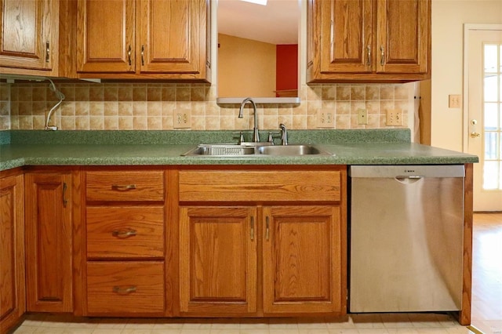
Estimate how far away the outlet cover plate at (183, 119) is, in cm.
262.9
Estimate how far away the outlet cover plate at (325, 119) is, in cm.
264.8
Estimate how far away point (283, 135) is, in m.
2.557
